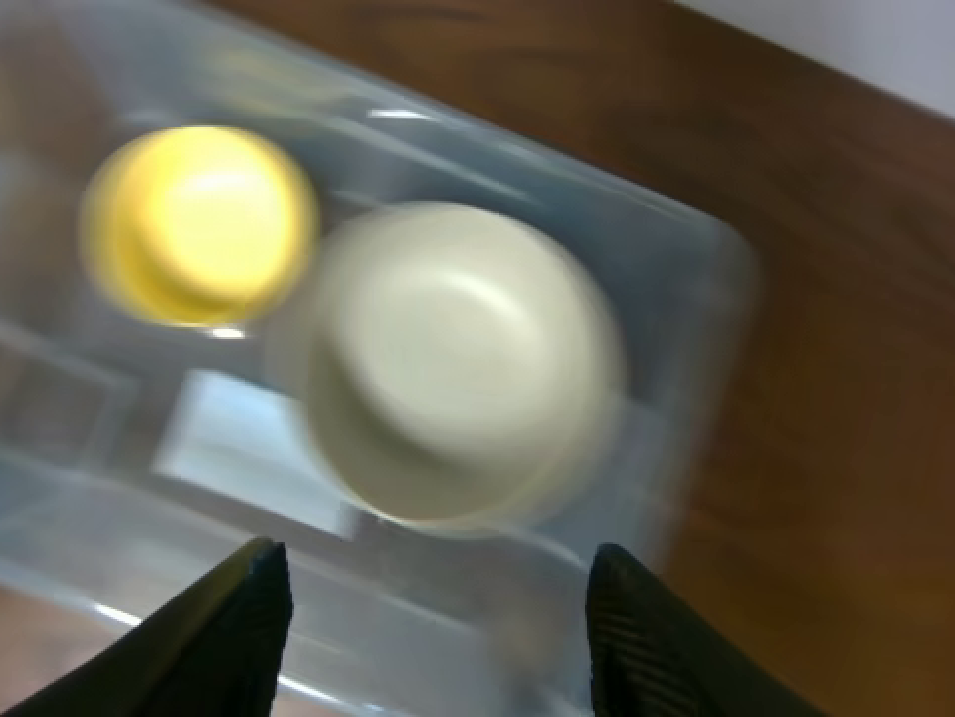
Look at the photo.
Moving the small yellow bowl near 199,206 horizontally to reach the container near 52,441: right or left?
left

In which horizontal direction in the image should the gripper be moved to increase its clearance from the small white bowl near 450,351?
left

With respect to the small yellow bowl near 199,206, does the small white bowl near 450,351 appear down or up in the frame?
down

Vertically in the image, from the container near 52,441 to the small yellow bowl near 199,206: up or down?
up

